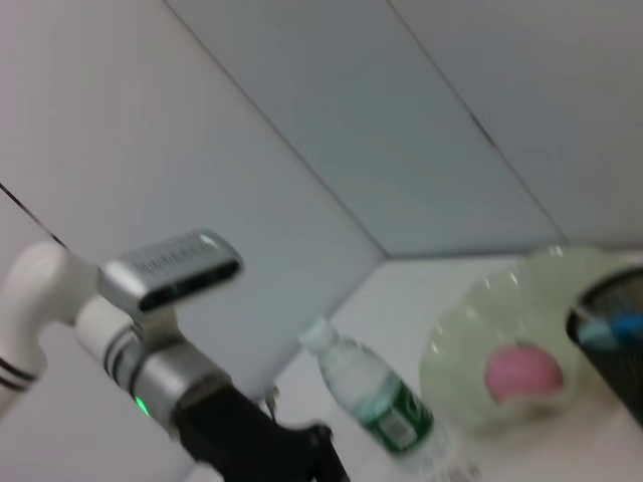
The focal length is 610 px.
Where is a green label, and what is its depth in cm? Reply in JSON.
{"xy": [404, 422], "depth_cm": 55.5}
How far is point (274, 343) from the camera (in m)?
1.021
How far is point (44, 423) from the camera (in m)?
0.865
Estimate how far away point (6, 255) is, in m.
0.857
